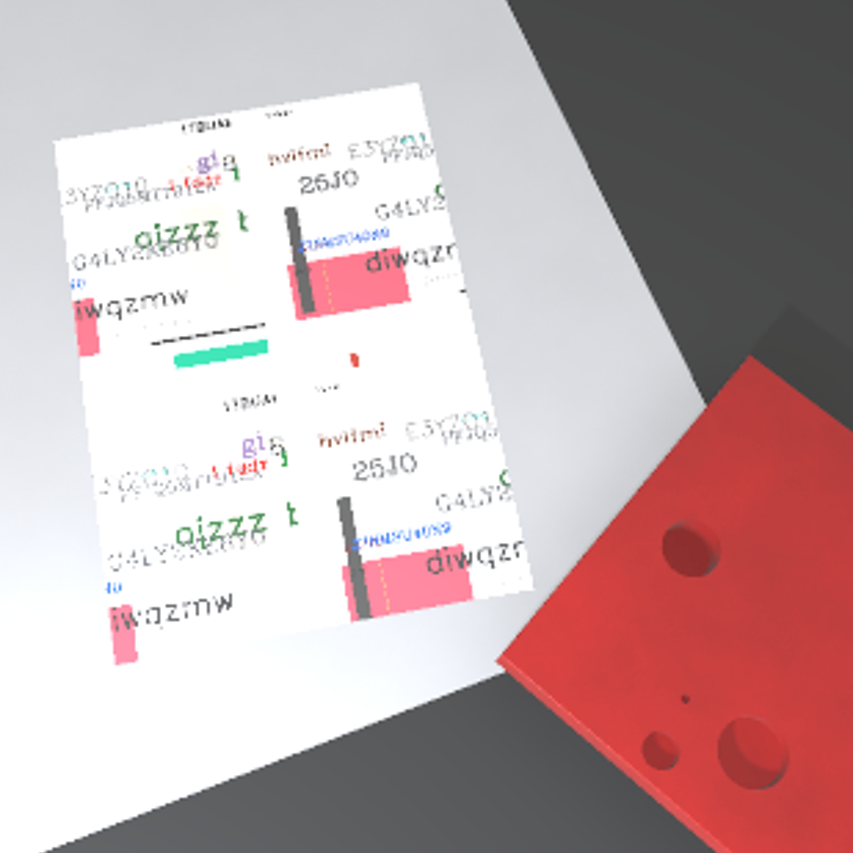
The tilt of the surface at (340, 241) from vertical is 90°.
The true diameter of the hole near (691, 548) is 1 inch.
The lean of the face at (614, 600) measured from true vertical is 90°.
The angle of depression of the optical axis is 72°.
